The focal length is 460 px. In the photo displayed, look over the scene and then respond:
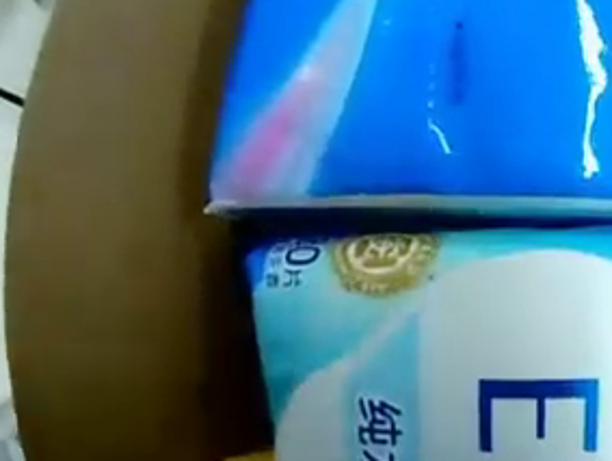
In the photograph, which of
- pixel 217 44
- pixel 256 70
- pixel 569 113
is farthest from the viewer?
pixel 217 44

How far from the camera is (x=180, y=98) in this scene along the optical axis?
3.55 inches

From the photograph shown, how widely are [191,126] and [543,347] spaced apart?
79mm

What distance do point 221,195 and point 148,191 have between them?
1.5 cm

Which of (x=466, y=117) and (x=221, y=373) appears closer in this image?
(x=466, y=117)

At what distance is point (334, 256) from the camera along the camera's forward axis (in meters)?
0.080

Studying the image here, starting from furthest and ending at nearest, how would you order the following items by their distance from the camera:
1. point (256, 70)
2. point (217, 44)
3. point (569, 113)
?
1. point (217, 44)
2. point (256, 70)
3. point (569, 113)

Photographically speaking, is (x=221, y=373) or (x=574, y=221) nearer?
(x=574, y=221)

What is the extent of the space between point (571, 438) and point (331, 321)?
4.3cm

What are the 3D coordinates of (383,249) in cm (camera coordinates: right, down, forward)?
(1.3, 0.3, 7.6)

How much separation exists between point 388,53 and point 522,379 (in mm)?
55

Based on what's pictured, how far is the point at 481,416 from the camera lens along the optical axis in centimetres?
5.8

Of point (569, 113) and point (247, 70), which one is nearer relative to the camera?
point (569, 113)

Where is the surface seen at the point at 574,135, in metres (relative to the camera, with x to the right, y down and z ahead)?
(0.039, -0.015, 0.058)

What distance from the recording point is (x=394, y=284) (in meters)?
0.072

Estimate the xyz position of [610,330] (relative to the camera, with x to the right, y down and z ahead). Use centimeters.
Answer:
(4.2, 1.4, 5.2)

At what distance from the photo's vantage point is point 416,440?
0.063 m

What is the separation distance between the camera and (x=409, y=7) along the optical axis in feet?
0.225

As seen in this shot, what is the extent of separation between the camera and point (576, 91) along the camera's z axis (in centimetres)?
5.8

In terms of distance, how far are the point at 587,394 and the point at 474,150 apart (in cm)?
4.0

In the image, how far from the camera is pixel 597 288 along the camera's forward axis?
2.14 inches

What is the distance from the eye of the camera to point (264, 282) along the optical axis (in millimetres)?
85
